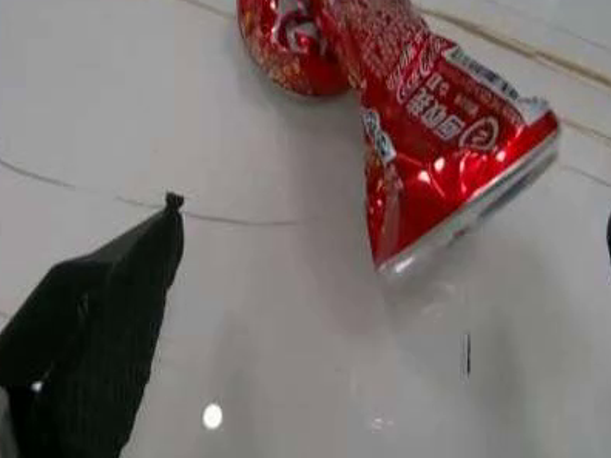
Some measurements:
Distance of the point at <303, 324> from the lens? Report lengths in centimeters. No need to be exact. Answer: 14
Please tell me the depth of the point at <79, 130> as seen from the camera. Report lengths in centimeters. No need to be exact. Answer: 17
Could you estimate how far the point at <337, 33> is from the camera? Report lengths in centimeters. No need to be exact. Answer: 16
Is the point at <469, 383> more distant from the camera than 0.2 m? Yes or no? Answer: no
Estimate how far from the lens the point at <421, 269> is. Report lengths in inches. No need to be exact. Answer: 6
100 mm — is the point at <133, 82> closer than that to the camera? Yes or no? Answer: no
